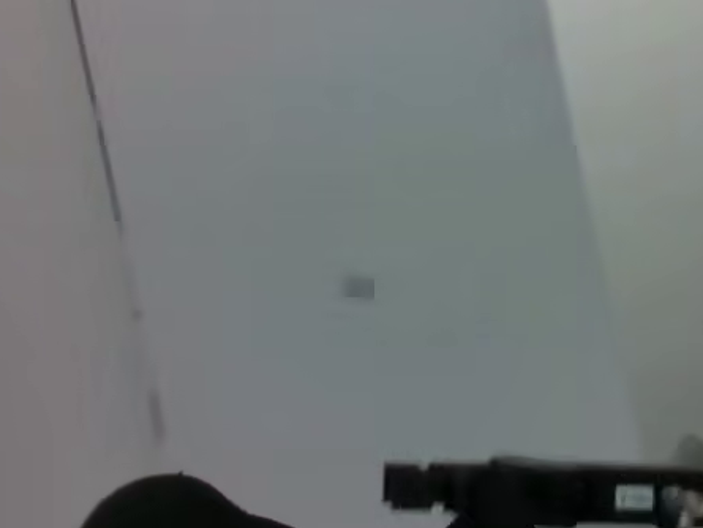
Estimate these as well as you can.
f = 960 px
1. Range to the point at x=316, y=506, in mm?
around 860 millimetres
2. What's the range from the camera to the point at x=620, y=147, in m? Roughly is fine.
around 1.94 metres
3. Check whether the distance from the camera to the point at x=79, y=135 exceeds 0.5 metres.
yes
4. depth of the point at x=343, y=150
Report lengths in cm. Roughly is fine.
around 84 centimetres
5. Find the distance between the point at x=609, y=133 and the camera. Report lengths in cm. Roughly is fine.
around 194 centimetres
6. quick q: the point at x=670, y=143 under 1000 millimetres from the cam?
no
